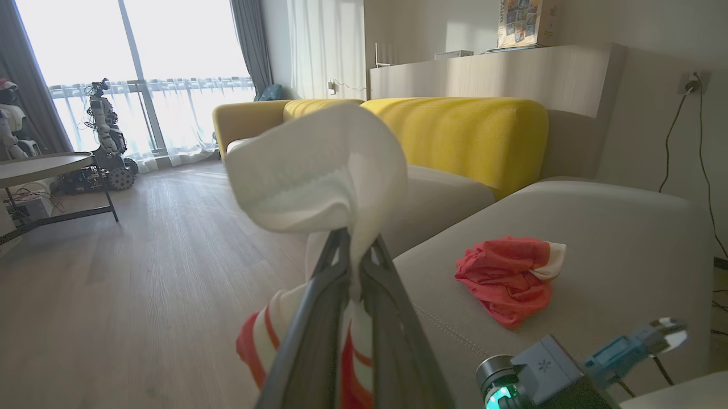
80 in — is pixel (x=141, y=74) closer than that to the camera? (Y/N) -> N
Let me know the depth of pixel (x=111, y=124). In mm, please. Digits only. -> 2436
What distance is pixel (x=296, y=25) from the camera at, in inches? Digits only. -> 112.6
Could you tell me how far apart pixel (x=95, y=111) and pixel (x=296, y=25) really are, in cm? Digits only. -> 200.4
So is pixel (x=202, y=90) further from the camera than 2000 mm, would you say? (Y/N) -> Y
